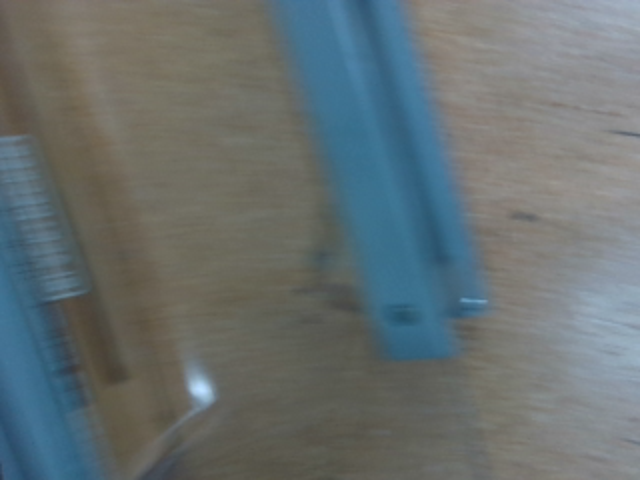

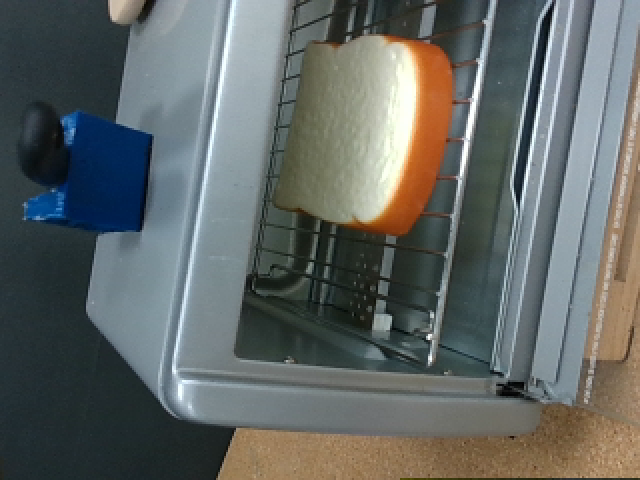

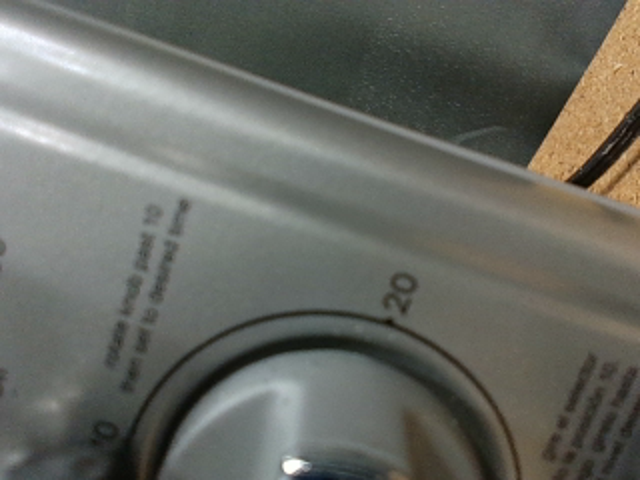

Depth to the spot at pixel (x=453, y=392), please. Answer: 6.4 centimeters.
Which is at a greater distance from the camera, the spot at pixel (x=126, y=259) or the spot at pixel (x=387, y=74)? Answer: The spot at pixel (x=387, y=74).
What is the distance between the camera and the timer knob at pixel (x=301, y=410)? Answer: 5.7 centimeters.
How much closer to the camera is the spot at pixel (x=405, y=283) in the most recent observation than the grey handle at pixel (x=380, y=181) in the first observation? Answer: 11.0 centimeters.
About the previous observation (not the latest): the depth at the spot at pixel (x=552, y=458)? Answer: 37.3 centimeters.
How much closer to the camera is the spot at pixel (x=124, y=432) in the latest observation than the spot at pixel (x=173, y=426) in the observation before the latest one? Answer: 64.9 centimeters.
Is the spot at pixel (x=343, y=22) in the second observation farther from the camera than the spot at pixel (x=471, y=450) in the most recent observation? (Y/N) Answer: Y.
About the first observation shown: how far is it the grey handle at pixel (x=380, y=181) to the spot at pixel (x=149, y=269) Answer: 15.6 centimeters.
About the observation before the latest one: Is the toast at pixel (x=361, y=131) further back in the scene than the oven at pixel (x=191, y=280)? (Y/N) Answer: Y.
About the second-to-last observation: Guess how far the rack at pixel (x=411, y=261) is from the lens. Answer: 39.2 centimeters.
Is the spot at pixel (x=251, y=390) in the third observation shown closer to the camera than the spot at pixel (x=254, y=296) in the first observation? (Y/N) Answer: Y.
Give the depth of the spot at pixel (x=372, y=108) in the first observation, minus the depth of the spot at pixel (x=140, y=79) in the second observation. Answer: -18.1 centimeters.
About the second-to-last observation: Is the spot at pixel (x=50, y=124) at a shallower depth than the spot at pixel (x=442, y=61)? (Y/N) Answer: Y.
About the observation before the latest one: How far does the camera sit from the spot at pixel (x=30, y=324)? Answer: 59.1 centimeters.
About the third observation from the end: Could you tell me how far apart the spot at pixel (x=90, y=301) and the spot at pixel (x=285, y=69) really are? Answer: 13.6 centimeters.
